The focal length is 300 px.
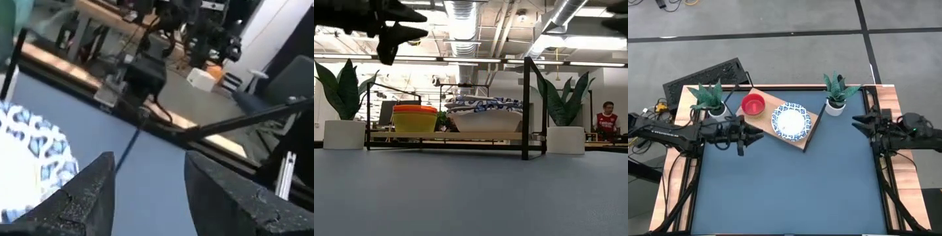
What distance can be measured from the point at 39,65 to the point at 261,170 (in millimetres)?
608

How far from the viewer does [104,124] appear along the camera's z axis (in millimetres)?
628

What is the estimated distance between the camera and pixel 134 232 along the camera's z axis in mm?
413

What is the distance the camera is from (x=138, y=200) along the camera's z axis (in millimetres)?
476

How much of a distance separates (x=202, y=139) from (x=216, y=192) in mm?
702

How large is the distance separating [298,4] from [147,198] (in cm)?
429.3

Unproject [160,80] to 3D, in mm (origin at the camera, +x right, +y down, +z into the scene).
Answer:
(6, -82, 655)

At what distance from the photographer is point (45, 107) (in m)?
0.568

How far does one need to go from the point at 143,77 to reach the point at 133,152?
169 millimetres

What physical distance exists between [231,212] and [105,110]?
2.035 ft

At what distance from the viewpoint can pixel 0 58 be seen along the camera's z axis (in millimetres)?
434

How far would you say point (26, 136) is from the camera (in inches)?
12.57

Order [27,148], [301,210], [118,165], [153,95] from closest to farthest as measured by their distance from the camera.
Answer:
1. [301,210]
2. [27,148]
3. [118,165]
4. [153,95]

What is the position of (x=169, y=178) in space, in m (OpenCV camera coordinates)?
(0.023, 0.117, 0.575)

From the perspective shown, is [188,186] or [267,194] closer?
[267,194]

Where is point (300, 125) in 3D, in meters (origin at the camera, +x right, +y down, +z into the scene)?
(0.315, 0.016, 0.689)

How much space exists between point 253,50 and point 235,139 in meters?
3.771

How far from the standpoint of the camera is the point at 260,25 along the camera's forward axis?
13.825 ft

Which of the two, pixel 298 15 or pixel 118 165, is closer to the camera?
pixel 118 165

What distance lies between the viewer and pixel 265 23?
4.191m

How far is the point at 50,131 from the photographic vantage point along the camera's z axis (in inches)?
12.54

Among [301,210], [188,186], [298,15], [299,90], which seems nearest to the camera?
[301,210]

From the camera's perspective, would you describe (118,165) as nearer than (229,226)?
No
